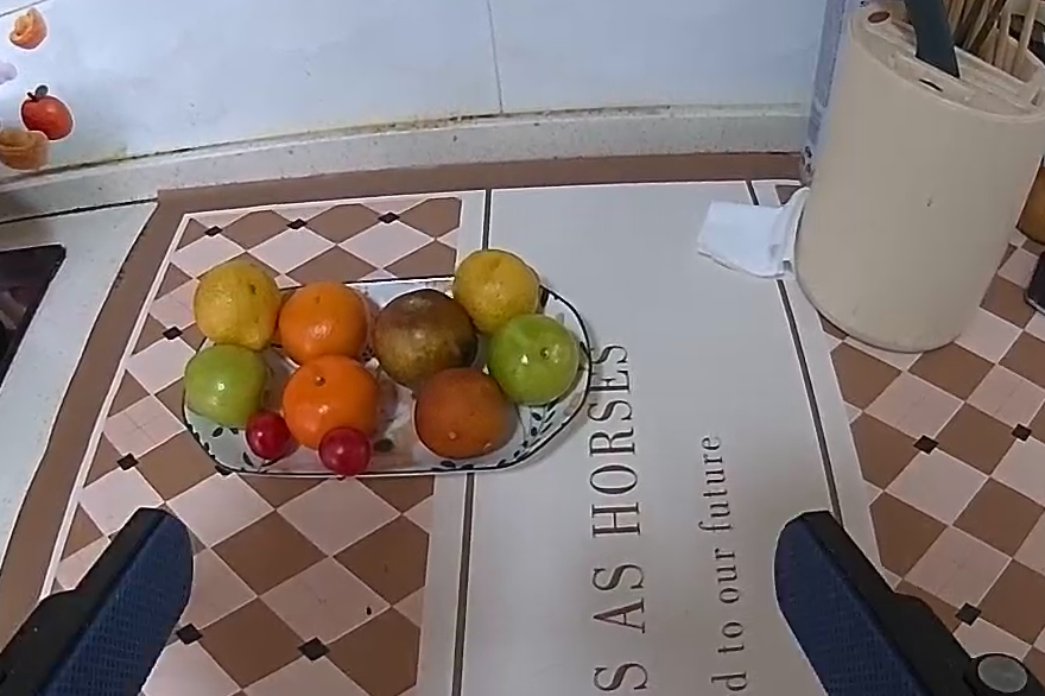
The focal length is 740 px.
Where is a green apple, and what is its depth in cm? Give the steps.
Location: (534, 356)
Opposite edges: (503, 325), (565, 393)
Apparent span = sqrt((565 - 503)**2 + (393 - 325)**2) = 92 px
Actual span ~ 5.5 cm
Distance from the camera = focal length * actual span / apparent span = 740 * 5.5 / 92 = 44.2 cm
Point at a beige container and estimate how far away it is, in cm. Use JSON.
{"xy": [931, 158], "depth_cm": 35.9}
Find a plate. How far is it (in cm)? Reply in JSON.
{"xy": [397, 448], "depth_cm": 46.1}
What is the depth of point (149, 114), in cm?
62.9
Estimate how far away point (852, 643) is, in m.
0.085
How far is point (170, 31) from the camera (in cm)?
56.2
